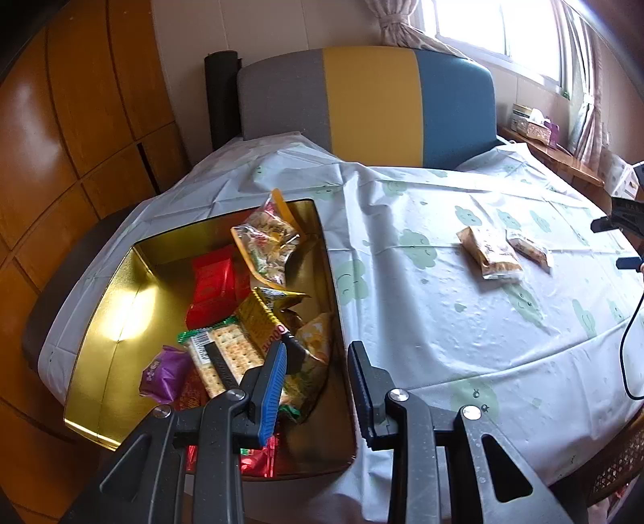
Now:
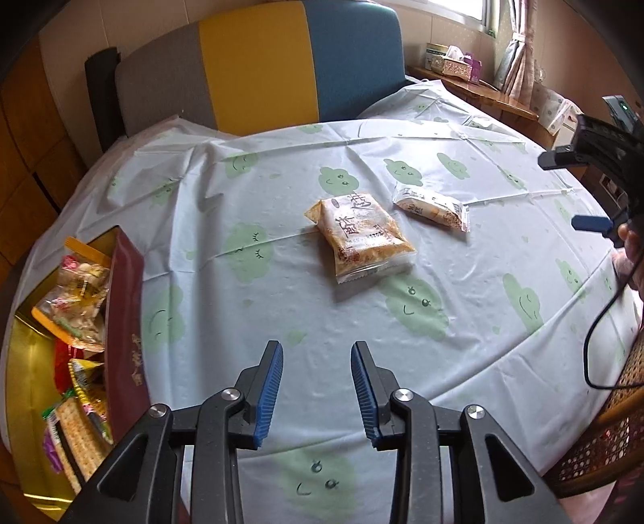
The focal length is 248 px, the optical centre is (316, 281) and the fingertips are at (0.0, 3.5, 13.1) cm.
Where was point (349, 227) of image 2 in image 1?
[488, 246]
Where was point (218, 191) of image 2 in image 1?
[381, 203]
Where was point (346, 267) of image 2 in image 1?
[488, 270]
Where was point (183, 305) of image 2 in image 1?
[367, 274]
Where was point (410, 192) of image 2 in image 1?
[517, 234]
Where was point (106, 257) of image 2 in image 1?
[295, 220]
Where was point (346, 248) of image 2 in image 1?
[489, 258]
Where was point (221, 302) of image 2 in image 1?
[404, 277]
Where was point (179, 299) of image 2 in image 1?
[363, 270]
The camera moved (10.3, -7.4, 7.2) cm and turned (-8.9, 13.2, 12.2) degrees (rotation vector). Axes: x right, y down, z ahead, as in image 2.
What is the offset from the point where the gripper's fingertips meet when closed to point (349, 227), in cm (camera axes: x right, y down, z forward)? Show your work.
Match in image 1: (488, 246)
Lens distortion: too large to triangulate
Depth by eye ≈ 19.7 cm
Right of the camera ≈ 2.7 cm
Down from the camera ≈ -4.5 cm
From the fingertips = (right, down, depth) - fingertips = (2.7, -4.5, 19.7) - (0.0, 3.5, 13.1) = (2.7, -8.0, 6.6) cm
Between the fingers? no
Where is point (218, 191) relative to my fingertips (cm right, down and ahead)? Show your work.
Match in image 1: (381, 203)
Lens distortion: too large to triangulate
Depth by eye ≈ 26.6 cm
Right of the camera ≈ -11.7 cm
Down from the camera ≈ -10.8 cm
From the fingertips = (right, down, depth) - fingertips = (-11.7, -10.8, 26.6) - (0.0, 3.5, 13.1) = (-11.7, -14.3, 13.5) cm
Between the fingers? no
